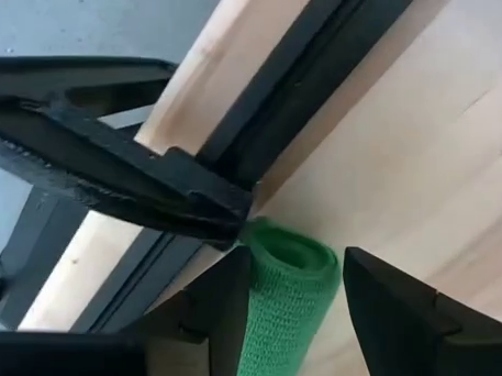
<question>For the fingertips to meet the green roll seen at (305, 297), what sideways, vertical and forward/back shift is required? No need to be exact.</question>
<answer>0.00 m to the right, then 0.01 m down, then 0.01 m back</answer>
